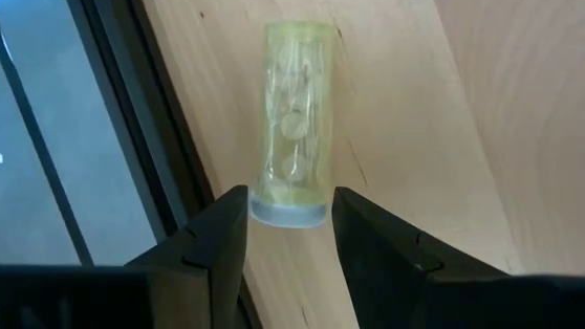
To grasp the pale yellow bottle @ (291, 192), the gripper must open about 0.023 meters.
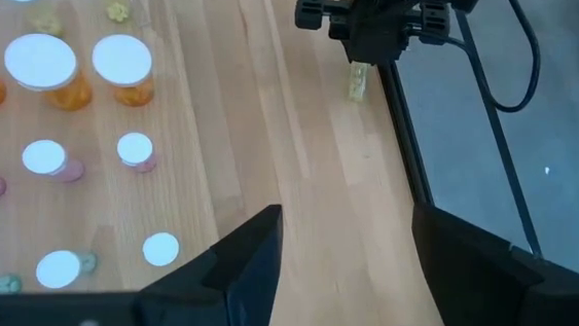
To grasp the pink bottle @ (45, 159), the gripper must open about 0.024 meters.
